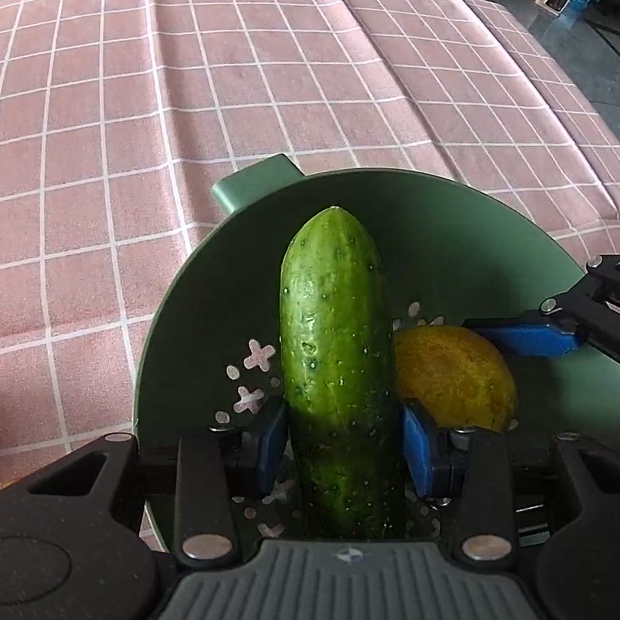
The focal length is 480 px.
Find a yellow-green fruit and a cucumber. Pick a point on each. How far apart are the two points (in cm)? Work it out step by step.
Yellow-green fruit: at (450, 369), depth ≈ 17.6 cm
Cucumber: at (333, 297), depth ≈ 12.8 cm
Difference in the image plane ≈ 5.0 cm
Depth difference = 17.6 − 12.8 = 4.8 cm
Distance = √(difference in the image plane² + depth difference²) = √(5.0² + 4.8²) = 6.9 cm
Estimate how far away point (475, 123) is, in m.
0.361
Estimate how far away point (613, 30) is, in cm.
197.1
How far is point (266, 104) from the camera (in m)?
0.301
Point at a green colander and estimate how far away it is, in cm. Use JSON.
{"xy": [461, 257], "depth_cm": 21.8}
